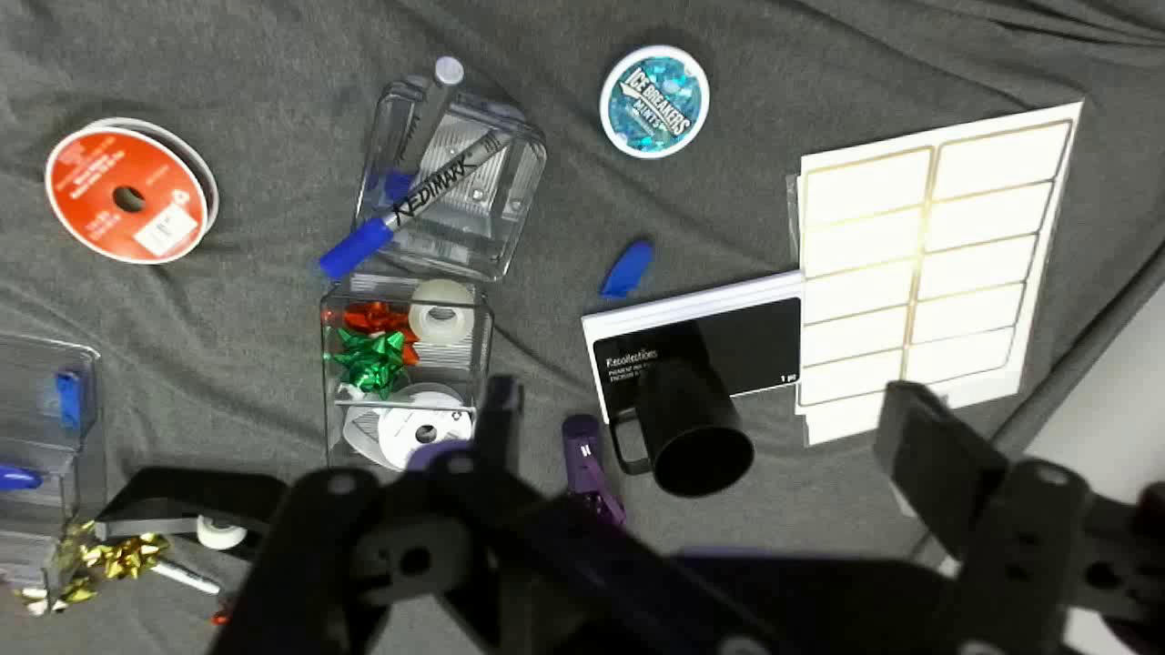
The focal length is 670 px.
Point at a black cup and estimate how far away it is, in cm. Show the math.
Location: (697, 460)
Edge pixels: (645, 371), (706, 495)
Size in pixels = sqrt((706 - 645)**2 + (495 - 371)**2) = 138 px
Actual size ~ 11.7 cm
Distance from the camera = focal length * actual size / size in pixels = 670 * 11.7 / 138 = 56.8 cm
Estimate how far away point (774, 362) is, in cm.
63.1
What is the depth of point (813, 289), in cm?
59.7
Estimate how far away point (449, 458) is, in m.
0.11
